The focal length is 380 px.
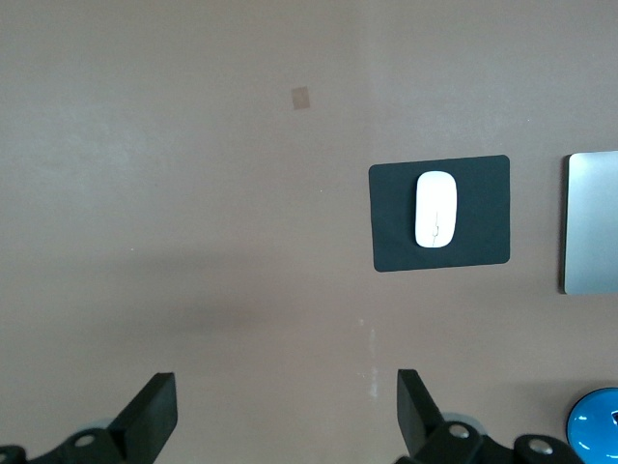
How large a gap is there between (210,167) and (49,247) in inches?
11.43

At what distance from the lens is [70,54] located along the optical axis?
538 millimetres

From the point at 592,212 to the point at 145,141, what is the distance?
67.1 centimetres

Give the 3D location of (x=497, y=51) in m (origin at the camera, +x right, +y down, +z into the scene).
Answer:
(0.260, -0.258, 0.520)

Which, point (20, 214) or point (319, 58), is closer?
point (319, 58)

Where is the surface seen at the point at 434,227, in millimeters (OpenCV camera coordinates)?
(179, -13, 550)

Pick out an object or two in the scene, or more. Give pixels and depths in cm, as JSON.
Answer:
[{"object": "white oval mouse", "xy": [435, 209], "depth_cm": 54.5}, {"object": "shut silver laptop", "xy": [591, 233], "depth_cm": 55.2}, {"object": "blue desk lamp", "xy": [594, 420], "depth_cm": 58.2}]

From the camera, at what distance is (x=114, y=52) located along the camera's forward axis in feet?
1.76

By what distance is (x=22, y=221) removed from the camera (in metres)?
0.58

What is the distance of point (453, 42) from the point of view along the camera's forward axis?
0.52 metres

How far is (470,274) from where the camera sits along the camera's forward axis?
0.57m

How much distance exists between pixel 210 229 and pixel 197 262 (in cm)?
5.7

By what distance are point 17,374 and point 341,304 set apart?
1.823 feet

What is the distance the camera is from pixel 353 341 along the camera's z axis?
0.60 meters

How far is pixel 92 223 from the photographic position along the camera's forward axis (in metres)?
0.58

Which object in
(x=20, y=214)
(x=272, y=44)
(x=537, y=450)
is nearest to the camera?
(x=537, y=450)

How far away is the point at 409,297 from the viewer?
0.58 metres

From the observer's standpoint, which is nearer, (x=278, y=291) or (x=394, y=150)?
(x=394, y=150)
